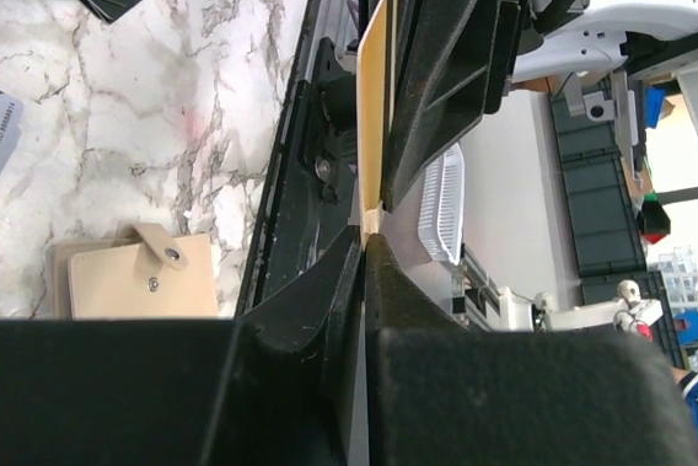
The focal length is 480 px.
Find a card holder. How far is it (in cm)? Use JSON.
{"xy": [145, 276], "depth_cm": 29.4}
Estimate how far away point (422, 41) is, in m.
0.163
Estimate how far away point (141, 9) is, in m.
0.361
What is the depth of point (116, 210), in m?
0.310
